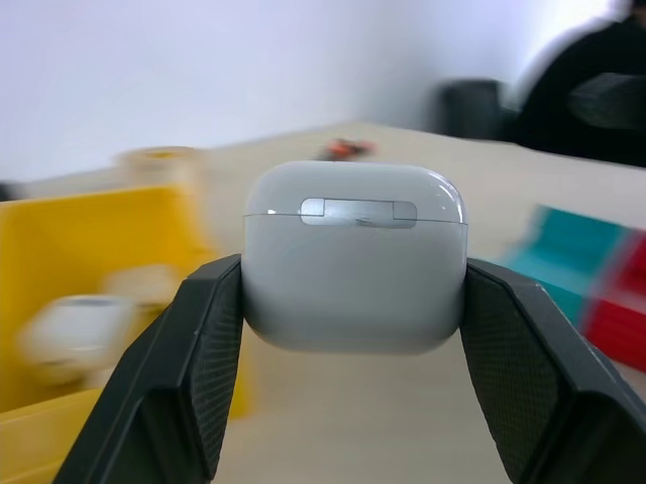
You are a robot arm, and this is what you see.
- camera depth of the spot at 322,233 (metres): 0.087
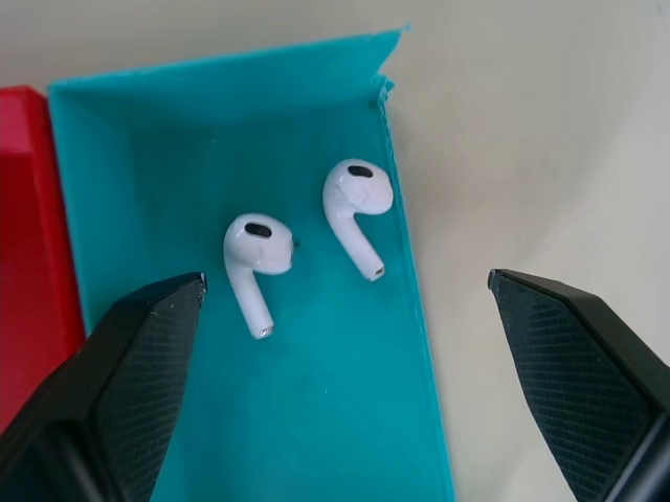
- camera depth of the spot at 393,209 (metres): 0.138
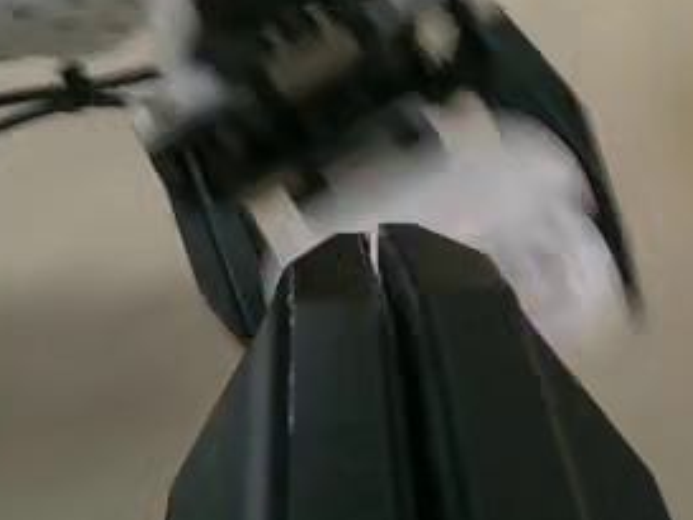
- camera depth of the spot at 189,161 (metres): 0.218
